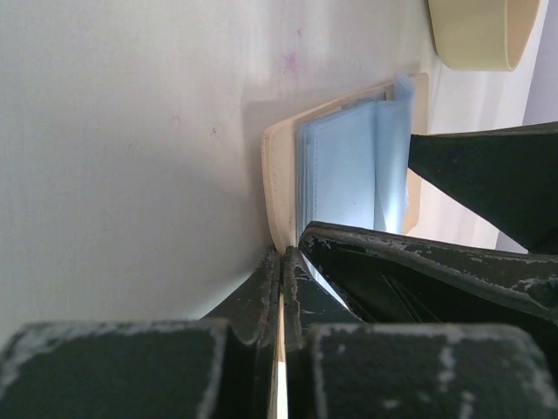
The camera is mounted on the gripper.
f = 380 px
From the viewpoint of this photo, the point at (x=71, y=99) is 86 millimetres away.
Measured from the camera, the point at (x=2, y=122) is 77 millimetres away.
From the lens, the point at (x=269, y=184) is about 139 millimetres away.
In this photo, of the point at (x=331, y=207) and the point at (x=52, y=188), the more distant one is the point at (x=331, y=207).
